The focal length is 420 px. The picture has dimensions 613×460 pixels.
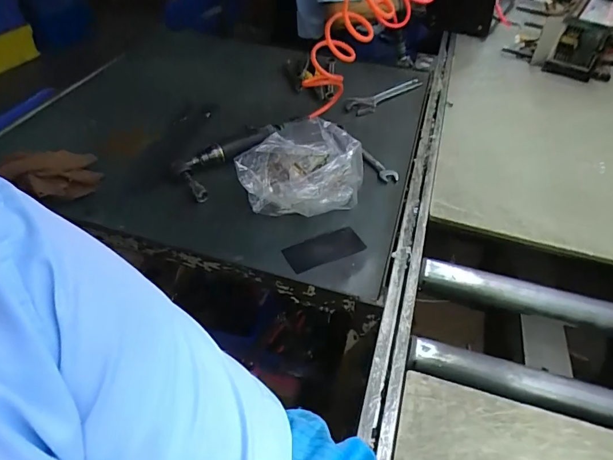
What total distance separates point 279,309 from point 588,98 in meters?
0.888

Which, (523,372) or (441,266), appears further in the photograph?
(441,266)

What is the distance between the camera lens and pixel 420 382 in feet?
1.658

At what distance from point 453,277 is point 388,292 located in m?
0.129

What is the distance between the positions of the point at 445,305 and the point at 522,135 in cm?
47.2

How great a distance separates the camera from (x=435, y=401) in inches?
19.34

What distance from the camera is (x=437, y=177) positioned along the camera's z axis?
775 millimetres

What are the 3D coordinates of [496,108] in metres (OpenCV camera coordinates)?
(0.417, -0.267, 0.930)

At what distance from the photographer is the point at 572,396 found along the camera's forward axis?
0.517m

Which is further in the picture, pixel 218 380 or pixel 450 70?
pixel 450 70

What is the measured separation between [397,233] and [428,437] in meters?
0.309

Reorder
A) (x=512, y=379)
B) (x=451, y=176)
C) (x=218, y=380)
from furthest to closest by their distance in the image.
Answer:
(x=451, y=176), (x=512, y=379), (x=218, y=380)

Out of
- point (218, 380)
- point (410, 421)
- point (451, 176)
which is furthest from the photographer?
point (451, 176)

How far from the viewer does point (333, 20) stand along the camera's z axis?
687 mm

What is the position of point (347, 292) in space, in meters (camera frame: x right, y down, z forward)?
(0.056, 0.084, 0.575)

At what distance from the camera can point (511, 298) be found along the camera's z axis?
0.635m

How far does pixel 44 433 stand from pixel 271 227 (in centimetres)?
52.0

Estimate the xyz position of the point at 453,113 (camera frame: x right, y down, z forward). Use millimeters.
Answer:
(332, -262, 953)

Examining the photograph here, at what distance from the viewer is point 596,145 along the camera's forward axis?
0.860 meters

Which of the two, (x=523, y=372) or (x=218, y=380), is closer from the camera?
(x=218, y=380)

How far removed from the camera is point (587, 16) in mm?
1059

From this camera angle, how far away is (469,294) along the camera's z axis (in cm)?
66.1

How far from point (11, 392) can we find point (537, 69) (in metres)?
1.305
